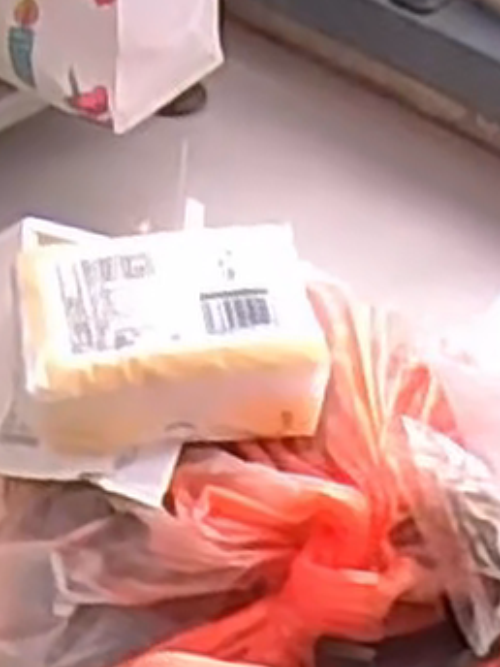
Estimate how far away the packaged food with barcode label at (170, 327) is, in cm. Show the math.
Opposite edges: (20, 343), (326, 343)
Actual size ≈ 11.9 cm
Size in the image = 326 - 20 = 306 px
Focal length ≈ 1520 px
Depth = focal length × actual size / size in the image = 1520 × 11.9 / 306 = 59.1 cm
